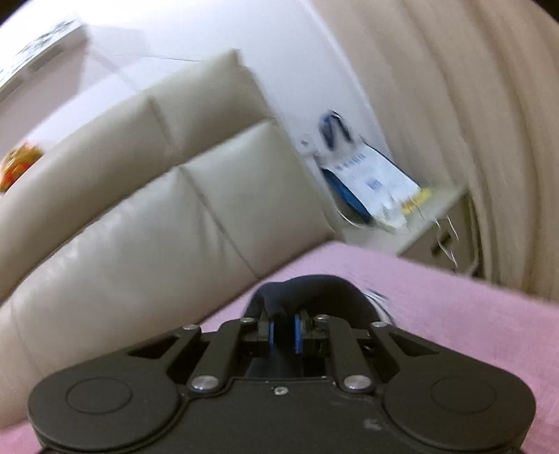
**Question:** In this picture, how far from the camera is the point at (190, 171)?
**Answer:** 552mm

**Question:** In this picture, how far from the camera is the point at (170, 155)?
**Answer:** 556mm

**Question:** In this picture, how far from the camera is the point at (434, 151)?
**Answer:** 780mm

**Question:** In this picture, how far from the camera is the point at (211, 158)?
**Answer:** 566mm

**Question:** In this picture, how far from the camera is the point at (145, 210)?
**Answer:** 511mm

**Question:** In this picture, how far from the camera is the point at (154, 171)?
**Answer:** 549mm

